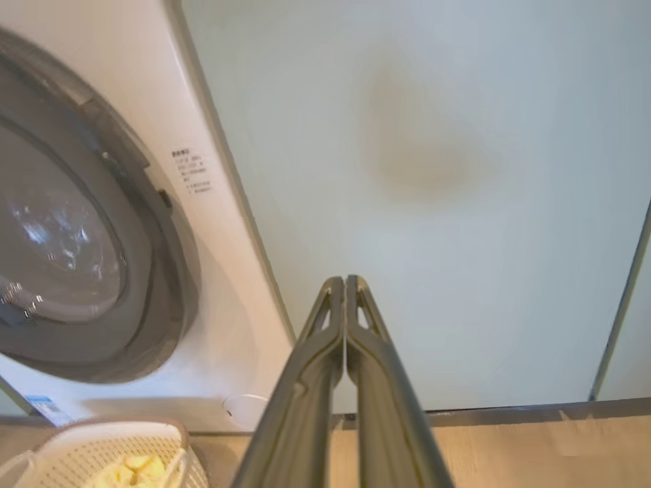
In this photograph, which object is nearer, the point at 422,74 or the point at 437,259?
the point at 422,74

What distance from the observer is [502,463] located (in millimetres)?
504

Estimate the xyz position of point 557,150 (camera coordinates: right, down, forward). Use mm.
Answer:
(220, -89, 300)

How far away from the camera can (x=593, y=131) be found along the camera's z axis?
0.288 m

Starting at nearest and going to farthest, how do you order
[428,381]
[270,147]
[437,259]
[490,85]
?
[490,85] < [270,147] < [437,259] < [428,381]

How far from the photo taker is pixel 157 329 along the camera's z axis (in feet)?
1.401

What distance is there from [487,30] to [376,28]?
0.091 metres

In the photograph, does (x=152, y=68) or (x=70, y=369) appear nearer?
(x=152, y=68)

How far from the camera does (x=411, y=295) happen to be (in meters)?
0.404

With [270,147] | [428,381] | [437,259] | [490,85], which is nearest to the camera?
[490,85]

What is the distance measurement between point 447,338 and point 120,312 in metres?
0.432

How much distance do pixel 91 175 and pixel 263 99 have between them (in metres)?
0.193

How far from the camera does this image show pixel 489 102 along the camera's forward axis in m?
0.287

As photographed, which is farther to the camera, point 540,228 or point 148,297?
point 148,297

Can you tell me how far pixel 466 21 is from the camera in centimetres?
25.9

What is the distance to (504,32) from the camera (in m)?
0.259

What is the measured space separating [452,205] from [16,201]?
1.710 feet

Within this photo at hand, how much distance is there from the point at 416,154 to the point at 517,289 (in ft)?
0.687

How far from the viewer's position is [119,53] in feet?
0.984

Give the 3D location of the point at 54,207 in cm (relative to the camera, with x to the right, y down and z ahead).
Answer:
(-32.8, -4.5, 41.4)

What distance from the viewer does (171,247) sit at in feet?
1.159

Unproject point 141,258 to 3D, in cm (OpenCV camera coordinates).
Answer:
(-20.6, 1.7, 38.4)

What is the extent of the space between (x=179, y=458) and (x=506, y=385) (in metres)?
0.473
